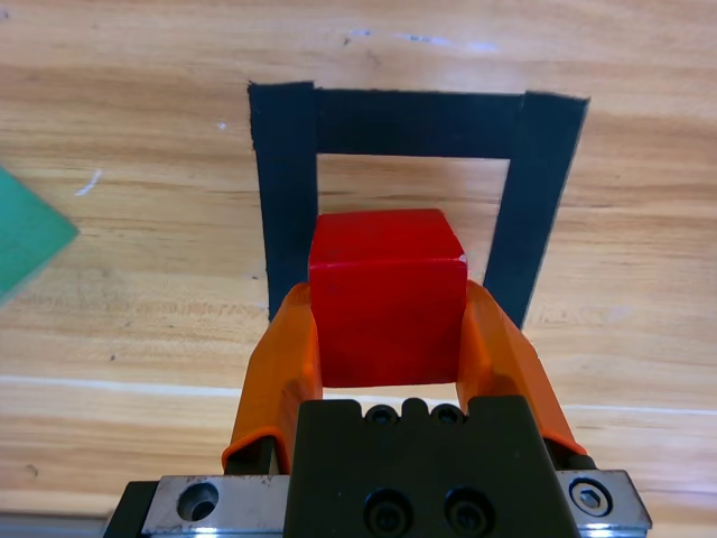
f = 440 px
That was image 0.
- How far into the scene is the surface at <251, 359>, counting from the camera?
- About 4.2 inches.
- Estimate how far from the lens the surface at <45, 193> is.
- About 6.0 inches.
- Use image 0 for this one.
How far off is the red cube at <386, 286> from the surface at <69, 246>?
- 5.0 inches
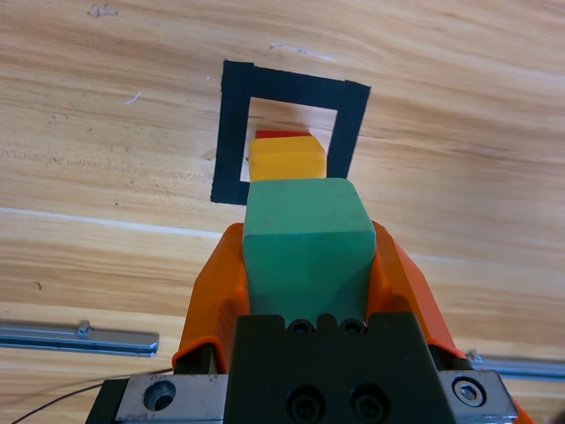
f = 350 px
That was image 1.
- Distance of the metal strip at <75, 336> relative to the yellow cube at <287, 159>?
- My estimate is 10.4 inches.
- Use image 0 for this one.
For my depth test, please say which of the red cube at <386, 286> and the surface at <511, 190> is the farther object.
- The surface at <511, 190> is more distant.
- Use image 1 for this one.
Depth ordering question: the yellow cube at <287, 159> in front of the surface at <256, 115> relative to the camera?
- yes
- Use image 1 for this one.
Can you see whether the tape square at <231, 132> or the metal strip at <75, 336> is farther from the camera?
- The metal strip is further away.
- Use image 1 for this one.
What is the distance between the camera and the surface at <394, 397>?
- The surface at <394, 397> sits about 2.5 inches away.
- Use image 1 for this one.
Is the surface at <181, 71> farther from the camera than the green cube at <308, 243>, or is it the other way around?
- Farther: the surface at <181, 71>
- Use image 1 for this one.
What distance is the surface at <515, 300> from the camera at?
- It's about 13.4 inches away.
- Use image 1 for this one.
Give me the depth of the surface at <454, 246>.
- 12.1 inches.
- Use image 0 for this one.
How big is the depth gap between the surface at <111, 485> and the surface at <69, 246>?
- By about 3.2 inches.
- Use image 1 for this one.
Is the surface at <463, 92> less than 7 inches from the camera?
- no
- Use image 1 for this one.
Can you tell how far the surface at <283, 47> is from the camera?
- That's 9.0 inches.
